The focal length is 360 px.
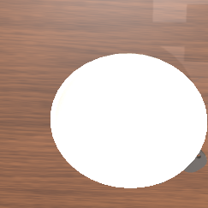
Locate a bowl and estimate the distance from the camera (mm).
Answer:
(128, 121), 277 mm

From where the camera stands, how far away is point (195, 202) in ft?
1.03

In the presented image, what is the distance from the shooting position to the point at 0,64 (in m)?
0.27

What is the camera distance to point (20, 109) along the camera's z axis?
0.940 ft

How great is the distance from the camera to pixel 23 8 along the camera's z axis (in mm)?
248

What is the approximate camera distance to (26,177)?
31.9 cm
